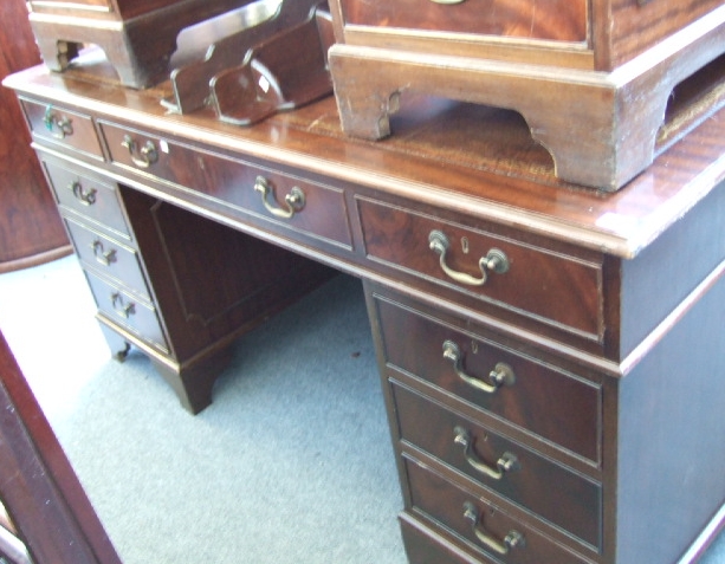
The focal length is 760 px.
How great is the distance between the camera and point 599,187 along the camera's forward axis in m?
0.84

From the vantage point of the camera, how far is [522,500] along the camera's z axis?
1.12m

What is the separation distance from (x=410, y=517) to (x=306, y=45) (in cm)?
84

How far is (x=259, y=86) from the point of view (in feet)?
4.18

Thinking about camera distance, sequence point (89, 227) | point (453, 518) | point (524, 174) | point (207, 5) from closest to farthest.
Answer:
point (524, 174), point (453, 518), point (207, 5), point (89, 227)

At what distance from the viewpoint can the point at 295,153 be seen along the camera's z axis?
109 cm

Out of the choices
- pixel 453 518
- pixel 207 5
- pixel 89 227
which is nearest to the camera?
pixel 453 518

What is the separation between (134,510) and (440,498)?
77 centimetres

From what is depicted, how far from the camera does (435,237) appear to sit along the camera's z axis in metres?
0.95

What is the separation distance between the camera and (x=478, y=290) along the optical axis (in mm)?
948

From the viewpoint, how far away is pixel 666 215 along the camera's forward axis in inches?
30.5

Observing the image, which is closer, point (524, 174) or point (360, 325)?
point (524, 174)

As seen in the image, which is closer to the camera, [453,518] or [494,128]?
[494,128]

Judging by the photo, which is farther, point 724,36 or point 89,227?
point 89,227

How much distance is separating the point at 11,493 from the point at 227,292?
1102 mm

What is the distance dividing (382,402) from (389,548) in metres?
0.42

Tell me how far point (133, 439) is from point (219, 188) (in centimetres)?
89

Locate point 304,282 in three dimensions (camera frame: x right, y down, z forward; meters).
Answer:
(-0.16, 0.00, 2.12)

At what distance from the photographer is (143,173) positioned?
148cm

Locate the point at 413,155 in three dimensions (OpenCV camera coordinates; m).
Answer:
(0.07, -0.17, 1.00)

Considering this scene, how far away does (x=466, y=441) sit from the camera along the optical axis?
1141mm

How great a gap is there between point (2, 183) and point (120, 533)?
5.04 feet

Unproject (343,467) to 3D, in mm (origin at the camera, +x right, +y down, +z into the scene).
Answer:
(-42, 413, 1701)
